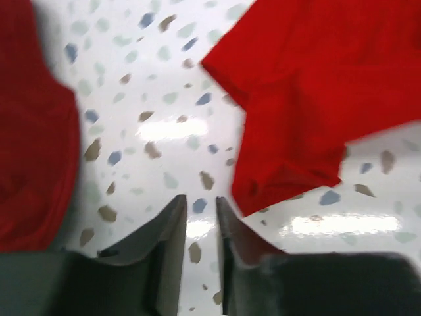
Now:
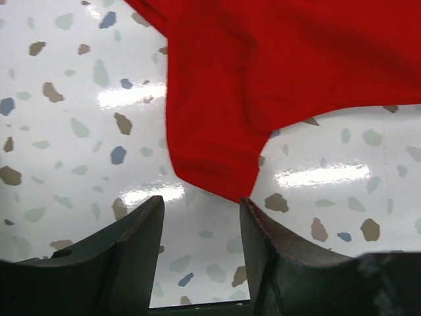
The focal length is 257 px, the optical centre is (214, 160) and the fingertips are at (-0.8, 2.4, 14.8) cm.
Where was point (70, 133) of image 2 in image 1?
[162, 184]
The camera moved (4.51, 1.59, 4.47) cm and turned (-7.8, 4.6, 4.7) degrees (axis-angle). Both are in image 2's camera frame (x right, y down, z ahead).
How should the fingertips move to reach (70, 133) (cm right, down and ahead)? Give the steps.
Same point in image 1: (162, 184)
Lens distortion: small
With the camera's turn undone = (162, 184) rotated by (7.8, -4.6, -4.7) degrees = (141, 154)
Parallax in x = 141 - 70 = 71 px
Pixels from centre = 141 - 214 = -73 px
Depth = (focal length * move right - pixels from centre * move ahead) / parallax = (257 * 4.51 - (-73) * 4.47) / 71 = (1159.07 - (-326.31)) / 71 = 1485.38 / 71 = 20.9 cm
Right of the camera = (x - centre x) * depth / focal length = (70 - 214) * 20.9 / 257 = -11.7 cm
Down from the camera = (y - centre y) * depth / focal length = (133 - 160) * 20.9 / 257 = -2.2 cm
Offset = (right, down, depth) - fingertips = (-11.7, -2.2, 20.9) - (-0.8, 2.4, 14.8) = (-10.9, -4.6, 6.1) cm
Is that point where the fingertips would close? no
